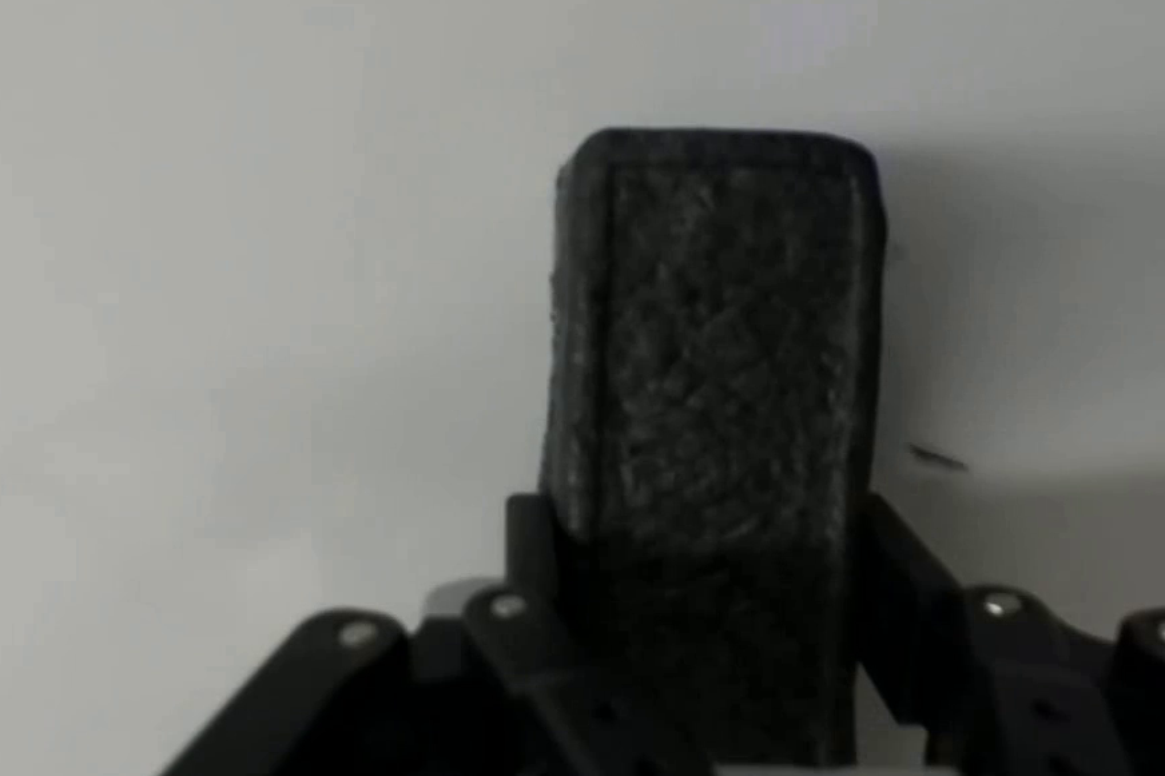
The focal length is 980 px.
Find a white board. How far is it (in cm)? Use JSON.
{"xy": [116, 297], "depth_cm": 18.9}
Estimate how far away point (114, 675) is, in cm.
19.6
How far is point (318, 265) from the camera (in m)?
0.189
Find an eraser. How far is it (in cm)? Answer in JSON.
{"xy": [724, 350], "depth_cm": 14.5}
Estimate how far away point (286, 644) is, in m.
0.115
